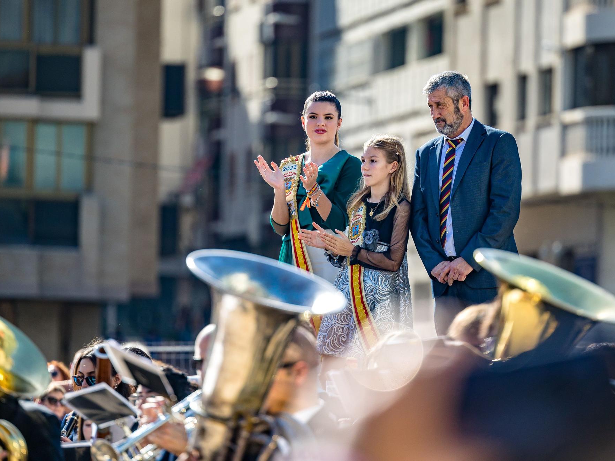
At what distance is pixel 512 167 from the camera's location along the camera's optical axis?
1467cm

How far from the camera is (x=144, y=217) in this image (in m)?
59.2

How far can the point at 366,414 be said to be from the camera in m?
8.82

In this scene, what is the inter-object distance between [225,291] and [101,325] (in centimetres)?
4911

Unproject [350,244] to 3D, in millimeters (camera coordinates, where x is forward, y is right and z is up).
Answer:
(15019, 245, -78)

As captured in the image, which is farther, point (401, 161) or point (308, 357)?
point (401, 161)

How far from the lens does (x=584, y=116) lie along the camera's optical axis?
50.8 m

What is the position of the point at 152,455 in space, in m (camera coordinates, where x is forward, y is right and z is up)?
(10.05, -0.59, -0.86)

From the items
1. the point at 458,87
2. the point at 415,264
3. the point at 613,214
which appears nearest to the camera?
the point at 458,87

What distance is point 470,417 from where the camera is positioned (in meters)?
8.97

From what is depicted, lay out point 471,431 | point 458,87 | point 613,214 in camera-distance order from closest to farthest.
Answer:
1. point 471,431
2. point 458,87
3. point 613,214

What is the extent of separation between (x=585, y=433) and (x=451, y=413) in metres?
0.81

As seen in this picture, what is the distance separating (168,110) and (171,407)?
187 feet

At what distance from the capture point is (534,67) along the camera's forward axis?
53.8 m

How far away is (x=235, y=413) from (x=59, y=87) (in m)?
47.8

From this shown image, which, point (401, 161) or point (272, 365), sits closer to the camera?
point (272, 365)

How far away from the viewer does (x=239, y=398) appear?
9080 millimetres

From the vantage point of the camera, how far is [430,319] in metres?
57.1

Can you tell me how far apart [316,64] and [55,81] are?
21502 mm

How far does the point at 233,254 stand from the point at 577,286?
4.16ft

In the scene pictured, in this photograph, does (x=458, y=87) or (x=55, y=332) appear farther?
(x=55, y=332)

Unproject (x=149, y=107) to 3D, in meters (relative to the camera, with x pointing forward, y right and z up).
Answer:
(59.21, -3.58, 2.78)

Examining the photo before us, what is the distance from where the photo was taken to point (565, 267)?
53.1 metres
